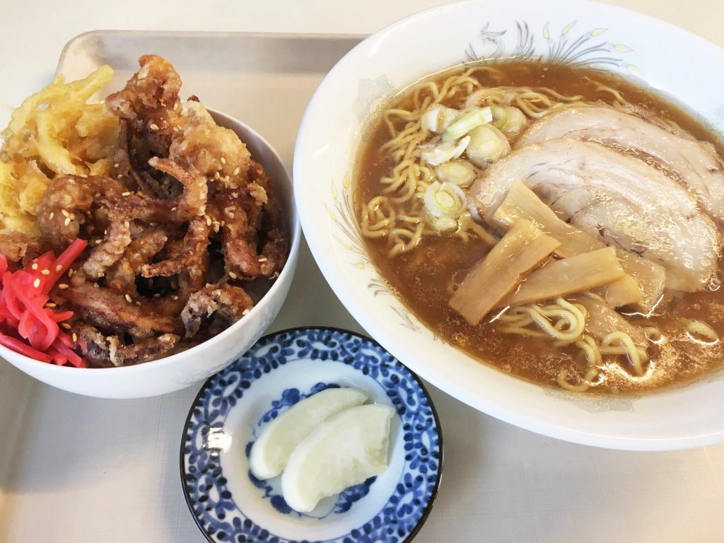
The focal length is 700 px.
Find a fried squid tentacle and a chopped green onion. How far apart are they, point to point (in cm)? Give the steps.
Fried squid tentacle: pixel (115, 310), depth ≈ 26.0 cm
Chopped green onion: pixel (466, 123), depth ≈ 32.1 cm
Gap in the image plane ≈ 16.3 cm
Depth gap = 32.1 − 26.0 = 6.1 cm
Straight-line distance = √(gap in the image plane² + depth gap²) = √(16.3² + 6.1²) = 17.4 cm
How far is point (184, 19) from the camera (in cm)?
42.5
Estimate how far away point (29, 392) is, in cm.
29.3
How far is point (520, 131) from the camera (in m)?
0.33
